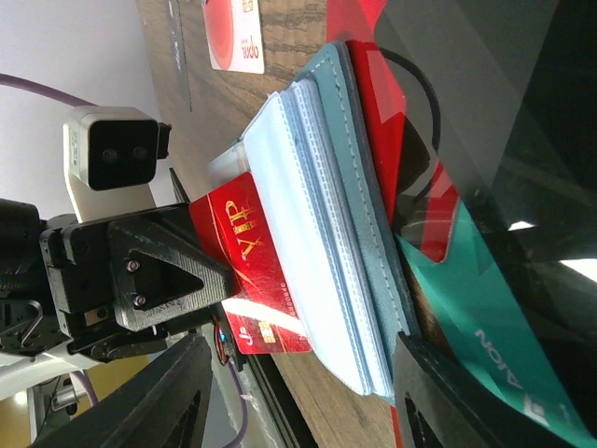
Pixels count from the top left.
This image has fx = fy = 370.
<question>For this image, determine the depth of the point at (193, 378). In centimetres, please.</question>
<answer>about 8.7 cm</answer>
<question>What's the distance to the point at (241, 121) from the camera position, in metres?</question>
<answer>about 0.193 m</answer>
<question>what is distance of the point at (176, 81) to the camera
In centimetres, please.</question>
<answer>about 34.5 cm</answer>
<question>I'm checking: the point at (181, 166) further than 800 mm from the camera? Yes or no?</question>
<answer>no</answer>
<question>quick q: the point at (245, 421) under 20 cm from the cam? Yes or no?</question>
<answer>no</answer>
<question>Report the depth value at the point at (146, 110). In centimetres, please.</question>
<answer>about 59.8 cm</answer>
